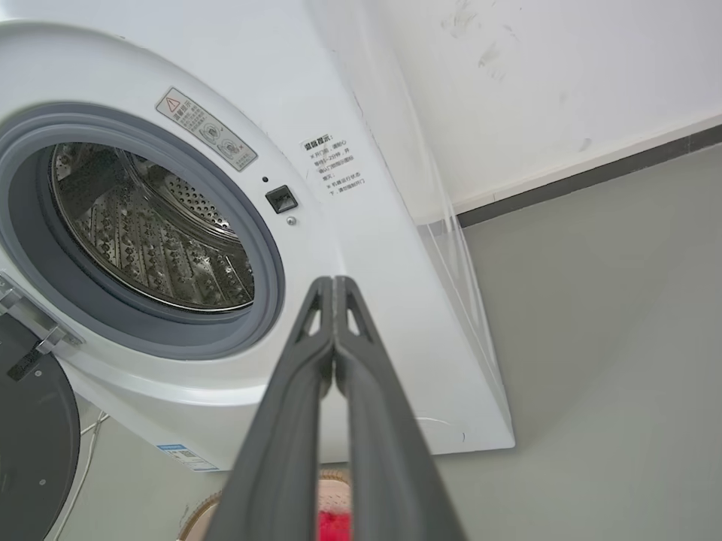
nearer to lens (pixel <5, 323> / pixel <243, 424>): Pixel <5, 323>
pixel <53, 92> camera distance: 273 mm
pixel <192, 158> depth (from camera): 305 mm
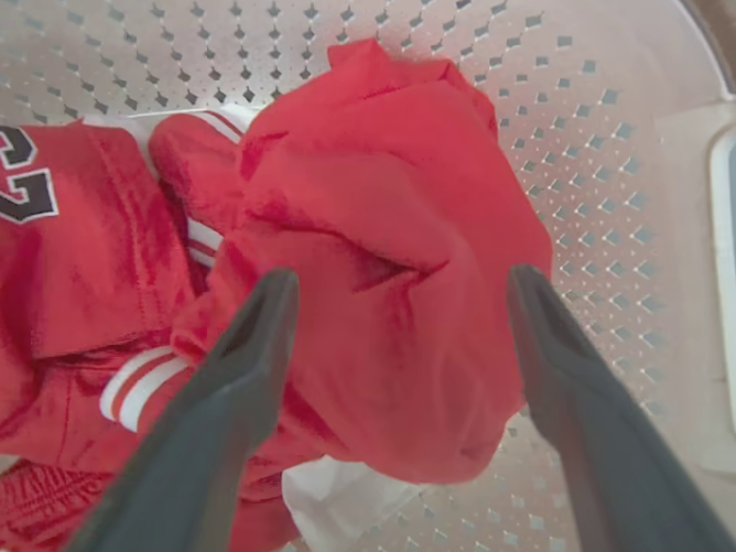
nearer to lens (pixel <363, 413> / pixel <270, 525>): Pixel <363, 413>
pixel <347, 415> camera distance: 147 mm
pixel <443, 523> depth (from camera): 240 mm
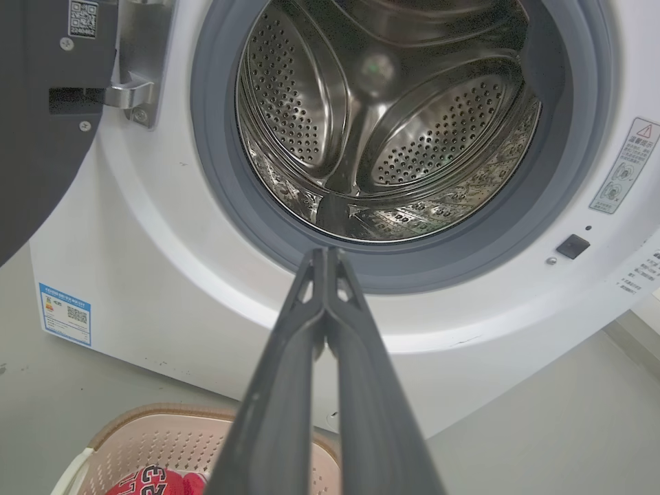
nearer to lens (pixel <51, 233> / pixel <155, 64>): Pixel <155, 64>
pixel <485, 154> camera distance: 648 mm
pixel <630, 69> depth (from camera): 232 mm
